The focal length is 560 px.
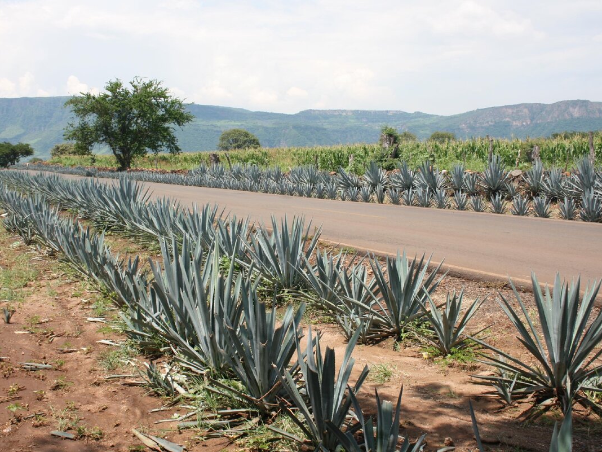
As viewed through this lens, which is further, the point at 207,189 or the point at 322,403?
the point at 207,189

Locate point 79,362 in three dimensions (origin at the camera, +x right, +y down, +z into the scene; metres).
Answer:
(-1.89, 1.16, 4.77)

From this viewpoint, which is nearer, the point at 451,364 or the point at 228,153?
the point at 451,364

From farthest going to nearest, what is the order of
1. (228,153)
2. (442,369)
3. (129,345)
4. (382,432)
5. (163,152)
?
(163,152), (228,153), (129,345), (442,369), (382,432)

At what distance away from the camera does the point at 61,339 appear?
214 inches

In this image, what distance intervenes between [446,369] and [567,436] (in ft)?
8.02

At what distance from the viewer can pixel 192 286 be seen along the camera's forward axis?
4.66m

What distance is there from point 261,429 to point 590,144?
17.0m

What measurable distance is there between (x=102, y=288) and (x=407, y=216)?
856 cm

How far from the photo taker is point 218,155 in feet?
148

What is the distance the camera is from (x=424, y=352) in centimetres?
464

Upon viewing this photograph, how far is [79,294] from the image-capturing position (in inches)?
280

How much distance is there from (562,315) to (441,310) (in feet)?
7.26

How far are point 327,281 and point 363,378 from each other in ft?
9.11

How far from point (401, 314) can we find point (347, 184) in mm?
16659

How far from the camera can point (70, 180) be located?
68.7ft

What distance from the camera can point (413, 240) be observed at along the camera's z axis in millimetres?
9930

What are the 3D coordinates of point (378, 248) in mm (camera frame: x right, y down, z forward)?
(1246, 362, 8969)

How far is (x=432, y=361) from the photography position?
4406 millimetres

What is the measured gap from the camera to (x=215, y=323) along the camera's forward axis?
408 centimetres

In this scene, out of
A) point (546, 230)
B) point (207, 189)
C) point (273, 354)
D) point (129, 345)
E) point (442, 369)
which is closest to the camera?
point (273, 354)

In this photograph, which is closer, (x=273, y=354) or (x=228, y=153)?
(x=273, y=354)

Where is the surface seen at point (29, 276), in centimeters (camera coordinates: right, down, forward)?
(-395, 74, 811)
